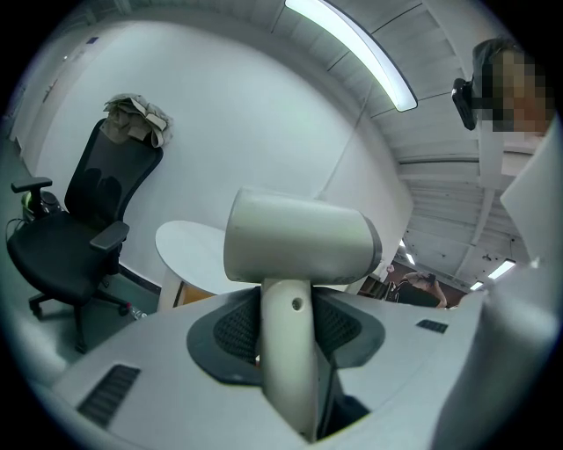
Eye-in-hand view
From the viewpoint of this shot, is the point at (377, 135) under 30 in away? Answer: No.
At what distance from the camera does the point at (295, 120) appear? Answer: It's 86.5 cm away.
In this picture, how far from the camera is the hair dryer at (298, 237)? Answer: Maybe 8.5 cm.
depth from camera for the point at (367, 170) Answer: The depth is 118.8 cm.
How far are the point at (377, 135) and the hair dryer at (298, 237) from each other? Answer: It comes to 185.6 cm.
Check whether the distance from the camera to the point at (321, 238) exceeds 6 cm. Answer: Yes.
